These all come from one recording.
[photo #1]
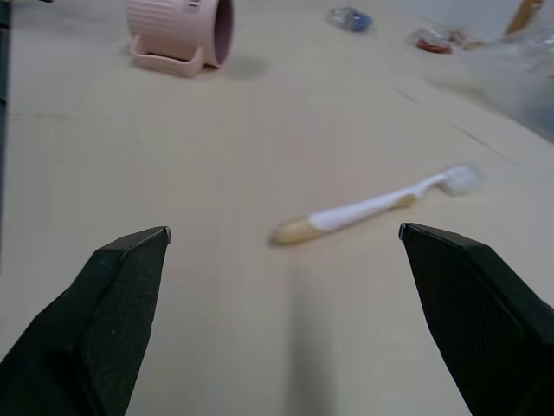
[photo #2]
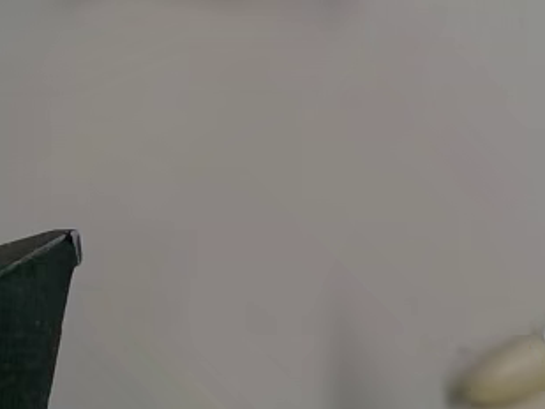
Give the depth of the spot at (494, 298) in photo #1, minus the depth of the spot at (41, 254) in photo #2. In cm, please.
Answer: -2.6 centimeters
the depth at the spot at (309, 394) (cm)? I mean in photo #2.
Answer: 16.6 centimeters
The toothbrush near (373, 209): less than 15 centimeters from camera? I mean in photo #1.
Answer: No
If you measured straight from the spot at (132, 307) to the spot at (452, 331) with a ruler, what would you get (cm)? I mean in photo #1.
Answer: 7.1 centimeters
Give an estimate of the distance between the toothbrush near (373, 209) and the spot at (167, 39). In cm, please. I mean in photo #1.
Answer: 27.0 centimeters
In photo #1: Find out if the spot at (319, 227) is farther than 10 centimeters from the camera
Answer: Yes
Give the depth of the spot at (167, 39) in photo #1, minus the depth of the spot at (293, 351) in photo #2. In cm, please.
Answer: 16.7 centimeters
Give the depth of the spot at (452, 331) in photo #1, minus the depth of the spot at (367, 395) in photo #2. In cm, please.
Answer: -9.2 centimeters
